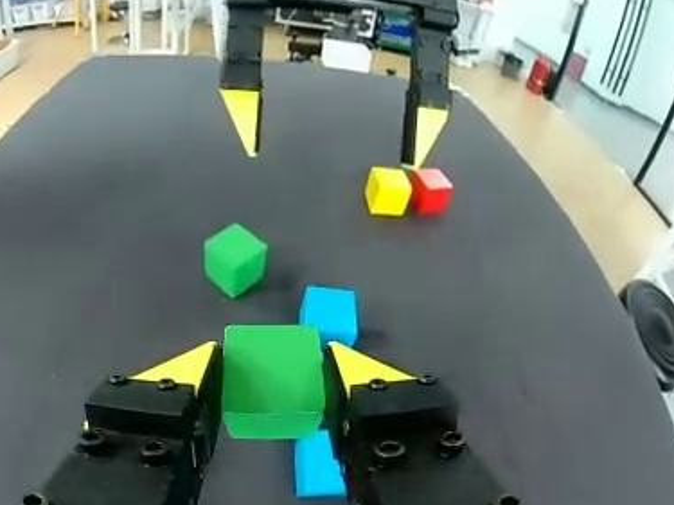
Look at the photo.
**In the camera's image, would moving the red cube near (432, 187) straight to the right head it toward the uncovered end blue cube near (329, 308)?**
no

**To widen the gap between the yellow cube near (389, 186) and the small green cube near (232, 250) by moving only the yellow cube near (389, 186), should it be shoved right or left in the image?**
right

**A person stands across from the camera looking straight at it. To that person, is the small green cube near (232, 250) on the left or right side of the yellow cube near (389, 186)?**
right

